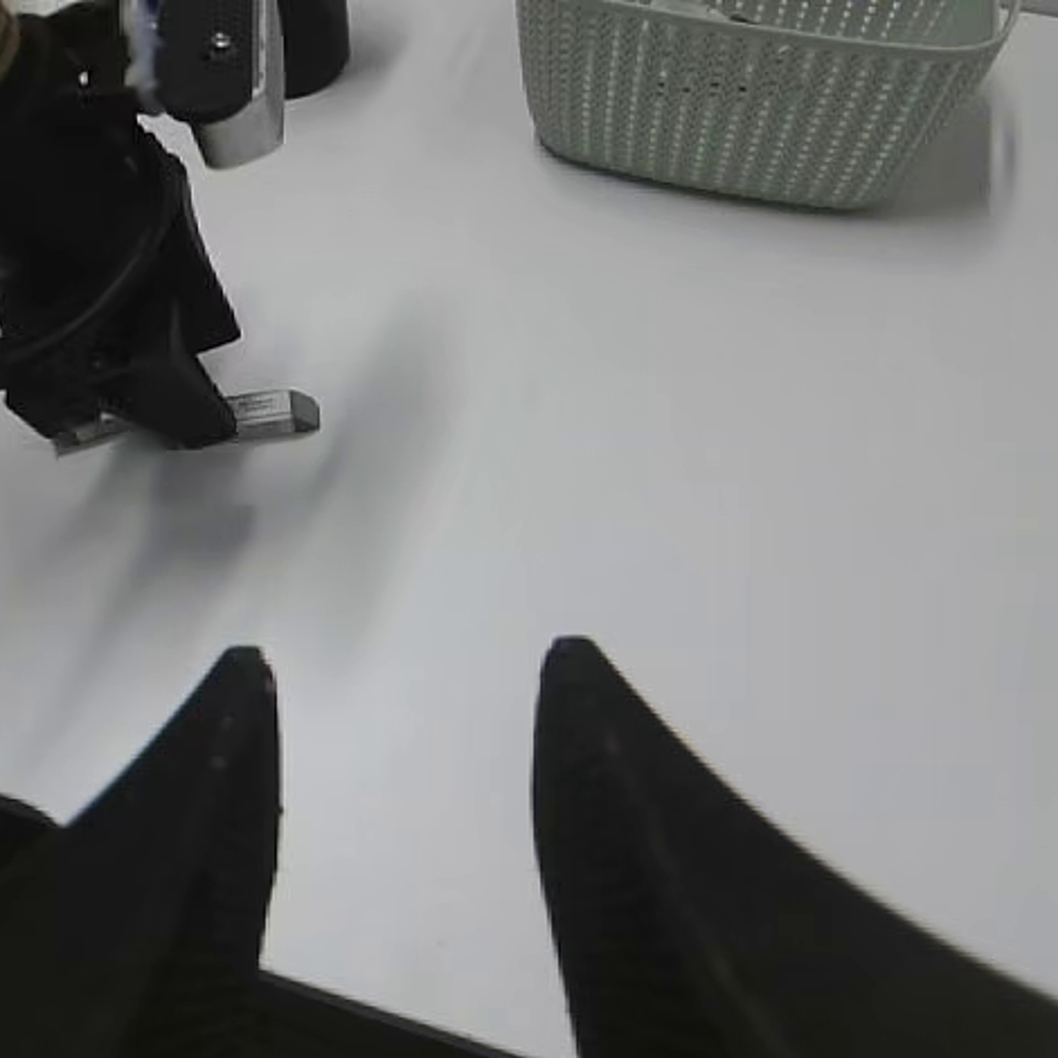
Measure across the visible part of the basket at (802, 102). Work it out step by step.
Physical span ≈ 16.9 cm
Edge pixels: (530, 104), (955, 104)
Span in the image = 955 - 530 = 425 px
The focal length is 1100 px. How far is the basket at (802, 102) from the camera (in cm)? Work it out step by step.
Depth = focal length * physical span / span in the image = 1100 * 16.9 / 425 = 43.7 cm
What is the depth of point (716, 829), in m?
0.082
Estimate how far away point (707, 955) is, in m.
0.066
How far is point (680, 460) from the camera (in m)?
0.398
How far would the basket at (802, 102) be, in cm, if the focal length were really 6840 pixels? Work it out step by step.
Depth = focal length * physical span / span in the image = 6840 * 16.9 / 425 = 272.0 cm
